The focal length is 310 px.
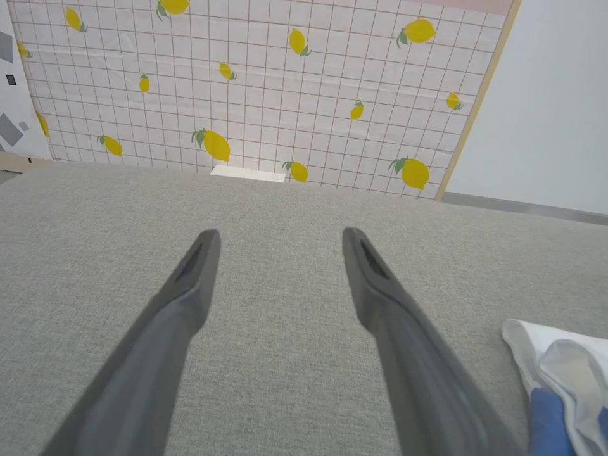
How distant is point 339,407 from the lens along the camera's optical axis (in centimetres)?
19.3

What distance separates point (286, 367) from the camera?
0.207 m

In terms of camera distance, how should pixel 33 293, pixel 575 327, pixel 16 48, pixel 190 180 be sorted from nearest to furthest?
pixel 33 293 < pixel 575 327 < pixel 190 180 < pixel 16 48

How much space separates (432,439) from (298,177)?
3.010 feet

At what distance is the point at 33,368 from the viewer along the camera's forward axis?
17.6 centimetres

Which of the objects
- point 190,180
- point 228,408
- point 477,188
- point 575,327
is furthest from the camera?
point 477,188

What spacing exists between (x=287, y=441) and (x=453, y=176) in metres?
1.127

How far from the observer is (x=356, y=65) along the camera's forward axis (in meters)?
0.784

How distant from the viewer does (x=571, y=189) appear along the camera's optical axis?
1.145 metres

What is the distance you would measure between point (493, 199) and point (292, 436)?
1.233m

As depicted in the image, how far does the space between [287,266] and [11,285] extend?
231 millimetres

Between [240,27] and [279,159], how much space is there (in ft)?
1.190

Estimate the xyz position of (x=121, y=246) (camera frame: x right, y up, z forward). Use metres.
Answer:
(-0.174, -0.018, 0.278)

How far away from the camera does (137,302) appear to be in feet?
0.749

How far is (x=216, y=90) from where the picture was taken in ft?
2.700

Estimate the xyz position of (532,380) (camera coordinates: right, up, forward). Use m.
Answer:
(0.157, -0.105, 0.228)

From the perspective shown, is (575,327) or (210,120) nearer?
(575,327)

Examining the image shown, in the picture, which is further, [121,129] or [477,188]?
[477,188]

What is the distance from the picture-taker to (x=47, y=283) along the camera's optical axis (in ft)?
0.756

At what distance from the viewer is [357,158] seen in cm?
92.4

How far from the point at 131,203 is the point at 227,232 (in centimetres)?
12.8

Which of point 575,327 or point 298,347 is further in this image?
point 575,327

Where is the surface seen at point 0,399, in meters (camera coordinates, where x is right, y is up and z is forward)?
(-0.176, -0.102, 0.158)
